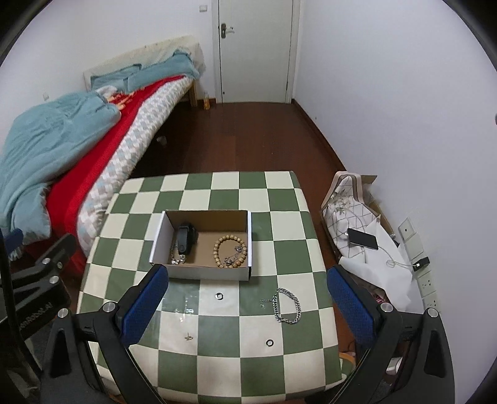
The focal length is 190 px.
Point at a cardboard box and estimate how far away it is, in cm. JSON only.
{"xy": [202, 275], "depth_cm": 33.6}
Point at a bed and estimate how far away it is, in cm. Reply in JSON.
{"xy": [93, 130], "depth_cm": 60.1}
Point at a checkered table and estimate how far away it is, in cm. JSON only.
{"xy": [224, 193], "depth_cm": 50.9}
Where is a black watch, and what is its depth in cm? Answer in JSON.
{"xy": [184, 238], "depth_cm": 36.3}
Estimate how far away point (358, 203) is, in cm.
82.2
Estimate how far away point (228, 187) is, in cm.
52.2
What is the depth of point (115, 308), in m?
0.061
